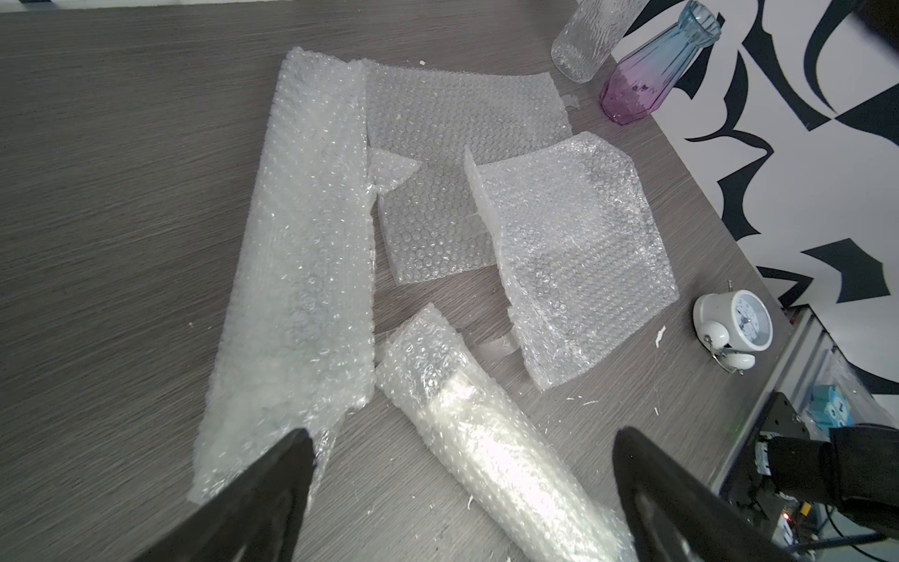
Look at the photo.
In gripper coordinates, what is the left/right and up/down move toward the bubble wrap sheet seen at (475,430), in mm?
right 13 millimeters, down 119 millimeters
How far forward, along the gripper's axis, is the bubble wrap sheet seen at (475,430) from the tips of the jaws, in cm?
9.8 centimeters
